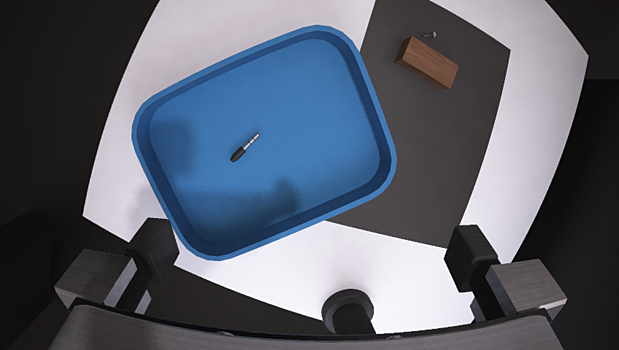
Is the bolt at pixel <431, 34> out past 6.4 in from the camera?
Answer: Yes
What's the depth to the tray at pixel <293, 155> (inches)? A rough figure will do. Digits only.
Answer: 16
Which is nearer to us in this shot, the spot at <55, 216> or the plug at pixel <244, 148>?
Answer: plug at pixel <244, 148>
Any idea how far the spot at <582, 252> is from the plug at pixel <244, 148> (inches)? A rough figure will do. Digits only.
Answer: 28
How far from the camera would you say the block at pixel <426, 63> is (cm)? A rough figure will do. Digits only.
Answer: 37
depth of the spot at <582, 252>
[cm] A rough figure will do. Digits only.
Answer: 43
